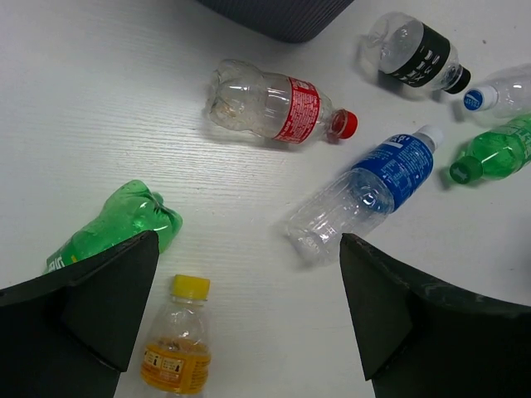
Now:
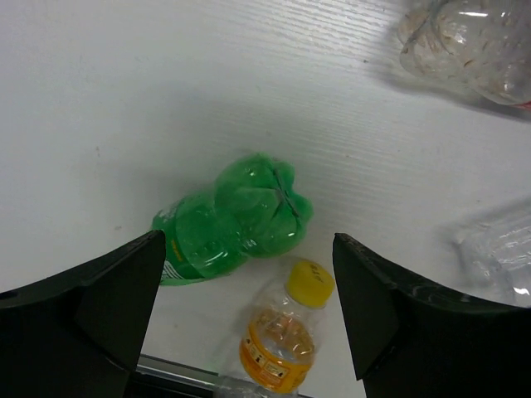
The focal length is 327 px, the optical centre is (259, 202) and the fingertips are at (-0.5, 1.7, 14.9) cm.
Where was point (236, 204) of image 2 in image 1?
[127, 206]
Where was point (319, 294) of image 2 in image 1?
[198, 286]
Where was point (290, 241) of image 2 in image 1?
[166, 232]
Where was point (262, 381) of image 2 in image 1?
[164, 383]
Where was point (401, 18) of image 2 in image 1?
[206, 103]
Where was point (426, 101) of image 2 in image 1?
[235, 148]
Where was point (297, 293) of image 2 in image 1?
[182, 289]
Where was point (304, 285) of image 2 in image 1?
[186, 282]
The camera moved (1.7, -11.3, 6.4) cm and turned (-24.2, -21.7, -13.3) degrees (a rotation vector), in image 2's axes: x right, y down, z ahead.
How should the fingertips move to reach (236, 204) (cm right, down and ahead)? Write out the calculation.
Match in image 1: (127, 206)
Lens distortion: small
Corrected for the turn = (127, 206) rotated by (24.2, 21.7, 13.3) degrees = (271, 47)
Parallax in y = 47 − 204 = -157 px
Pixels from centre = 47 − 202 = -155 px
Depth = (focal length × move down − pixels from centre × move ahead) ÷ parallax = (327 × (-11.3) − (-155) × 6.4) ÷ (-157) = (-3695.1 − (-992)) ÷ (-157) = -2703.1 ÷ (-157) = 17.2 cm
Right of the camera = (x − centre x) × depth ÷ focal length = (236 − 259) × 17.2 ÷ 327 = -1.2 cm
Down from the camera = (y − centre y) × depth ÷ focal length = (204 − 202) × 17.2 ÷ 327 = 0.1 cm
From the fingertips = (right, down, depth) − fingertips = (-1.2, 0.1, 17.2) − (-0.5, 1.7, 14.9) = (-0.7, -1.6, 2.3) cm
Between the fingers? no
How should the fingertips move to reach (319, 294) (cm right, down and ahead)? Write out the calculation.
Match in image 1: (198, 286)
Lens distortion: small
Corrected for the turn = (198, 286) rotated by (24.2, 21.7, 13.3) degrees = (323, 144)
Parallax in y = 144 − 294 = -150 px
Pixels from centre = 144 − 202 = -58 px
Depth = (focal length × move down − pixels from centre × move ahead) ÷ parallax = (327 × (-11.3) − (-58) × 6.4) ÷ (-150) = (-3695.1 − (-371.2)) ÷ (-150) = -3323.9 ÷ (-150) = 22.2 cm
Right of the camera = (x − centre x) × depth ÷ focal length = (319 − 259) × 22.2 ÷ 327 = 4.1 cm
Down from the camera = (y − centre y) × depth ÷ focal length = (294 − 202) × 22.2 ÷ 327 = 6.2 cm
From the fingertips = (right, down, depth) − fingertips = (4.1, 6.2, 22.2) − (-0.5, 1.7, 14.9) = (4.6, 4.5, 7.3) cm
Between the fingers? no
